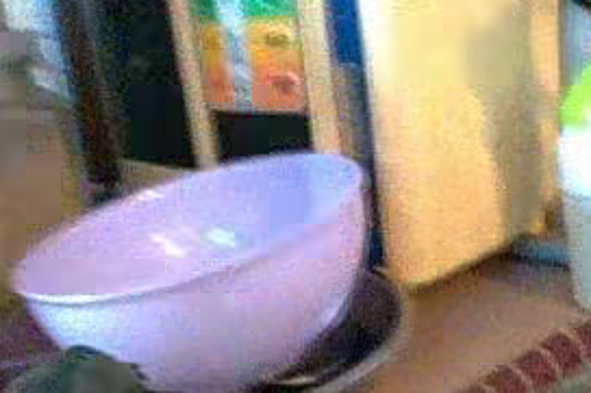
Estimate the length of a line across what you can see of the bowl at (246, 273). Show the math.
Actual span ≈ 12.1 cm
Edges: (51, 336), (363, 236)
Span in the image = √((363 − 51)² + (336 − 236)²) = 328 px
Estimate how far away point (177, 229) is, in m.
0.395
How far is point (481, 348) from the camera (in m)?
0.364
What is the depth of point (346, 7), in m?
0.348
